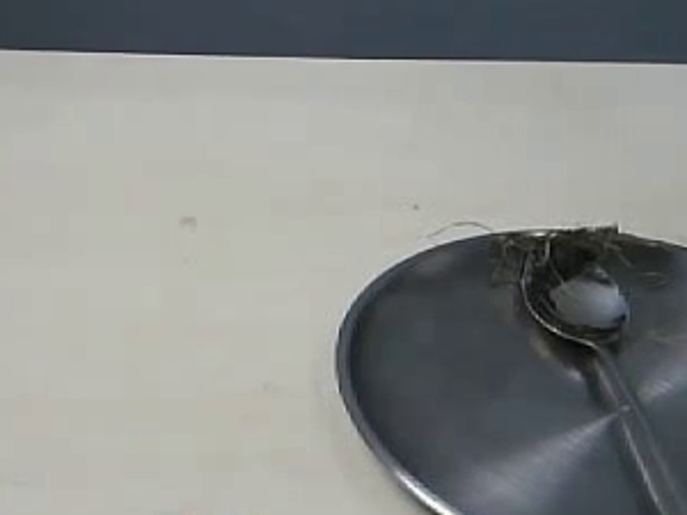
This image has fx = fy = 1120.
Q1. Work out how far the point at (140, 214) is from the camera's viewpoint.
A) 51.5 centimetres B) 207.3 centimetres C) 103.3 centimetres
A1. A

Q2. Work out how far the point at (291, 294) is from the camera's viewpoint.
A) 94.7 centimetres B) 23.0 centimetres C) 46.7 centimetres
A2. C

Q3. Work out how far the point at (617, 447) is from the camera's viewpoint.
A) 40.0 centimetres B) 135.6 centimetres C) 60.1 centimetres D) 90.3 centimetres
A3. A

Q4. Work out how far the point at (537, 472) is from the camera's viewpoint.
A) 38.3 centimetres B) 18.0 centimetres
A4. A

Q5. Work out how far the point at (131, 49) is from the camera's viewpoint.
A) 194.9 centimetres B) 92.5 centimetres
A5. B

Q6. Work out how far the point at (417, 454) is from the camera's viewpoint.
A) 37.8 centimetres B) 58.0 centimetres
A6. A

